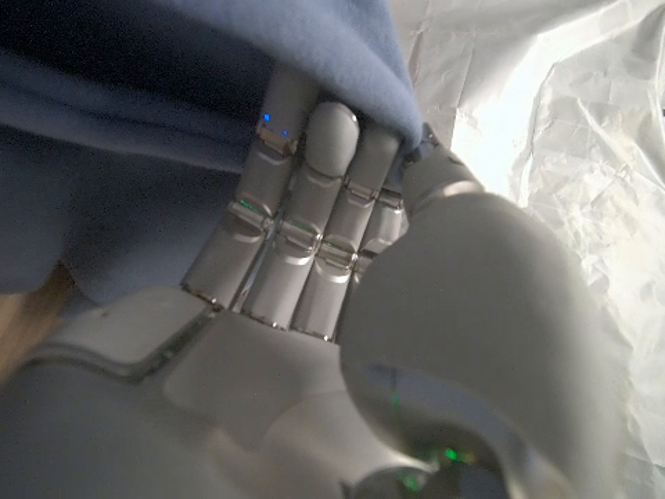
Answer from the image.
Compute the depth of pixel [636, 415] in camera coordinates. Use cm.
about 49 cm

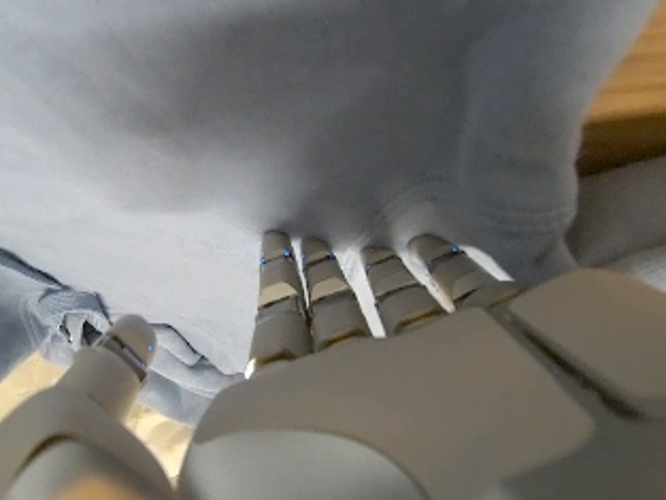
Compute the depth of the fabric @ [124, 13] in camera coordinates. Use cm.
about 8 cm

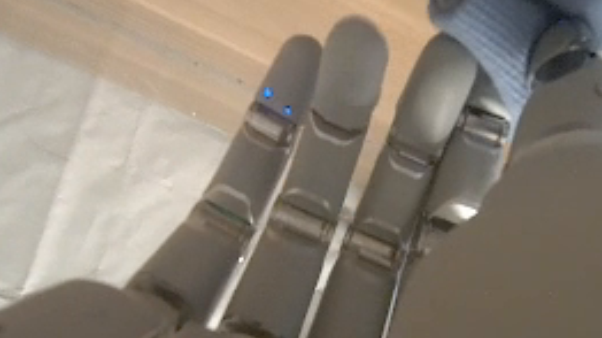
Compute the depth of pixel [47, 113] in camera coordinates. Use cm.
about 63 cm

